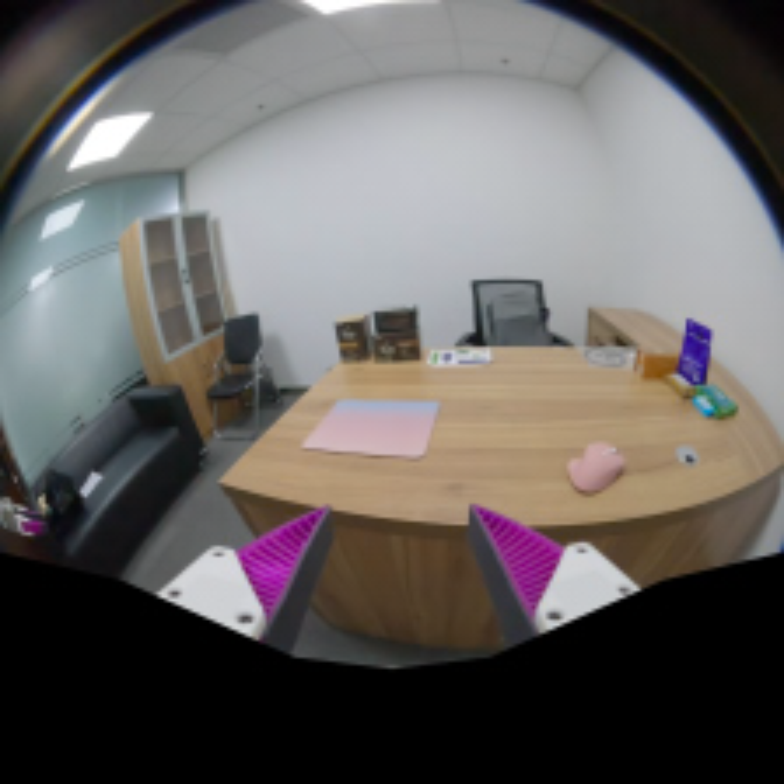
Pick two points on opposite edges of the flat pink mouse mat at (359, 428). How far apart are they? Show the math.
Real size ≈ 25.7 cm
Opposite edges: (316, 428), (432, 428)
Size in the image = 432 − 316 = 116 px
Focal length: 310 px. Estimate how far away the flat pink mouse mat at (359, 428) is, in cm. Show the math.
Distance = focal length × real size ÷ size in the image = 310 × 25.7 ÷ 116 = 68.7 cm
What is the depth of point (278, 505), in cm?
48.8
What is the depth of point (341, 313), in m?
2.263
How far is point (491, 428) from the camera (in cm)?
59.3
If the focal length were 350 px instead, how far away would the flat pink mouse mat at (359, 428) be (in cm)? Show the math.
Distance = focal length × real size ÷ size in the image = 350 × 25.7 ÷ 116 = 77.5 cm
